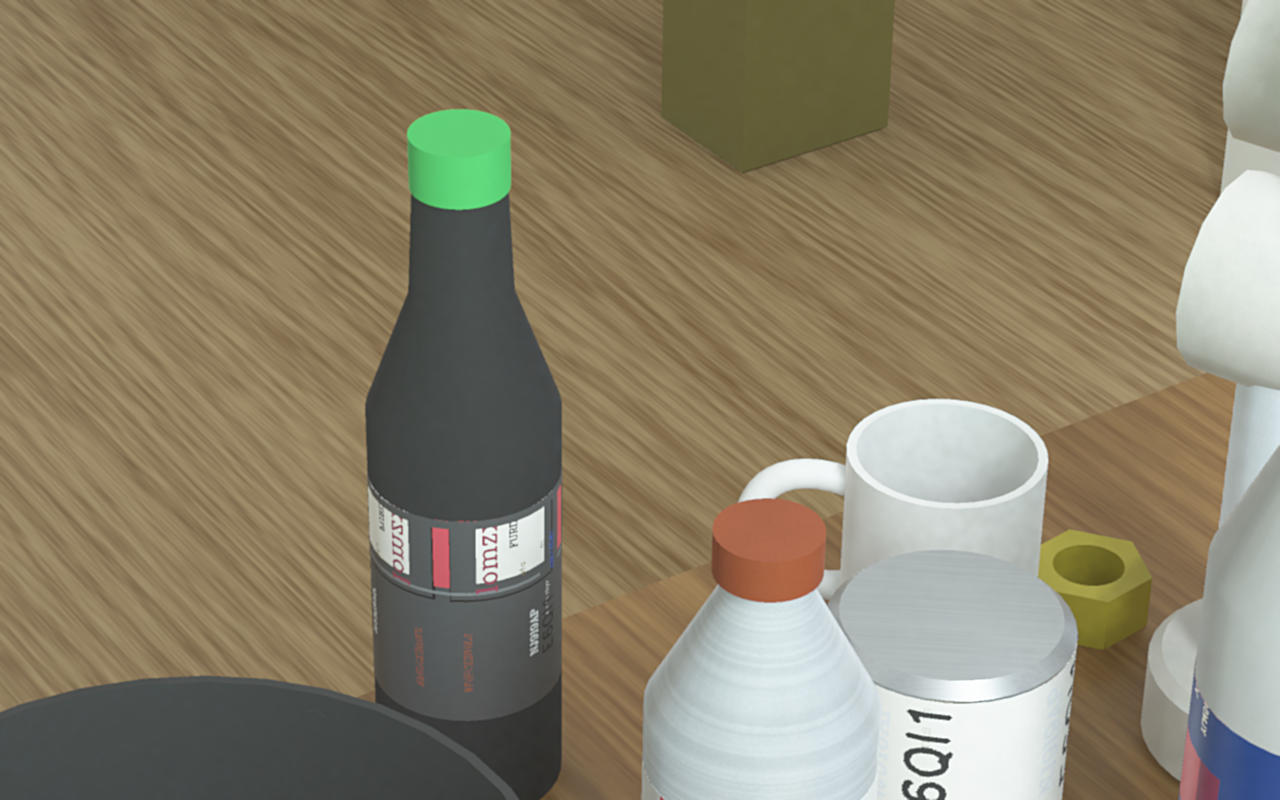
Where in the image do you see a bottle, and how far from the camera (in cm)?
(467,473), 103.6 cm

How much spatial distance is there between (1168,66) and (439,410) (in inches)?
77.82

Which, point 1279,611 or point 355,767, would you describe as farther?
point 355,767

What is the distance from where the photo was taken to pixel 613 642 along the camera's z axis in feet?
3.90

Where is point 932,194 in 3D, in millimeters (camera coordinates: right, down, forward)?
(230, -161, 2726)

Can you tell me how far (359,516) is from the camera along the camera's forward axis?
2334mm

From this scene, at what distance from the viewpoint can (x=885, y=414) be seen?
1.17 m

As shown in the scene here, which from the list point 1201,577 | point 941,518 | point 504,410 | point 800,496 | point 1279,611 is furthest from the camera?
point 800,496

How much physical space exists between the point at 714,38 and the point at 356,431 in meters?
0.50

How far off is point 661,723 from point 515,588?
142 mm

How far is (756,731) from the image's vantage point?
0.92 metres

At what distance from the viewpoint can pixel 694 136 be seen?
278.8cm

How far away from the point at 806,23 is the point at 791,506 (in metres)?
1.82

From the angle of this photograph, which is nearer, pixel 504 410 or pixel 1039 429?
pixel 504 410

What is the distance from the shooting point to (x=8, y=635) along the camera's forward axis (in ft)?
7.27

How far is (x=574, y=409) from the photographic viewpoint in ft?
8.04

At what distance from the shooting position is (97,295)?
257.8cm

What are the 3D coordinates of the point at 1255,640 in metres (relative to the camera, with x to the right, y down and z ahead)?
(0.157, 0.061, 0.886)
